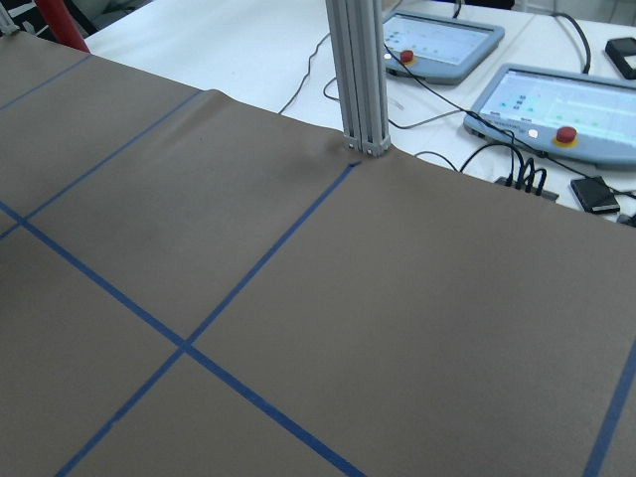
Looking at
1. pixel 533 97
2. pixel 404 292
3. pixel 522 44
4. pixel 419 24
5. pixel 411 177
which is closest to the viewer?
pixel 404 292

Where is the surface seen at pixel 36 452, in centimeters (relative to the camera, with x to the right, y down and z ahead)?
(-28.8, 22.0, 46.5)

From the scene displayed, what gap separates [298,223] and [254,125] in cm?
25.5

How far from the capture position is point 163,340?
531 mm

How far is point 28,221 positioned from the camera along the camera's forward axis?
2.352ft

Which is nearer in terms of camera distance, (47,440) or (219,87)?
(47,440)

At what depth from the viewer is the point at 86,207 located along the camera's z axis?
0.717 meters

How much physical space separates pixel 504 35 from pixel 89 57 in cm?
96.9

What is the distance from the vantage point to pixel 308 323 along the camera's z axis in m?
0.515

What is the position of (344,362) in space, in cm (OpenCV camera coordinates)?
(2.6, 13.0, 47.7)

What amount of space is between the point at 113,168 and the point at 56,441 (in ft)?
1.480

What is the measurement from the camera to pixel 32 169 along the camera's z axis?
813mm

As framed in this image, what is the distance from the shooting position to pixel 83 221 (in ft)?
2.279

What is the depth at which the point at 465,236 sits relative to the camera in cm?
55.9

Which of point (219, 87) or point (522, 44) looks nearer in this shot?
point (522, 44)

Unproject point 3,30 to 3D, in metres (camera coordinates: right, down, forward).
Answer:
(-0.873, -0.572, 1.261)

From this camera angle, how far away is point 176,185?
716 millimetres

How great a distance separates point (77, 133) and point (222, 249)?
1.542 ft

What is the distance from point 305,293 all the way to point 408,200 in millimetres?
193

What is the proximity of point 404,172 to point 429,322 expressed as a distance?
0.793 feet

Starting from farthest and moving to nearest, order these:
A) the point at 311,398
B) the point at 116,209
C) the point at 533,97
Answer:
the point at 533,97, the point at 116,209, the point at 311,398

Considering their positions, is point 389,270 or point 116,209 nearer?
point 389,270

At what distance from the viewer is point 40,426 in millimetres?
483
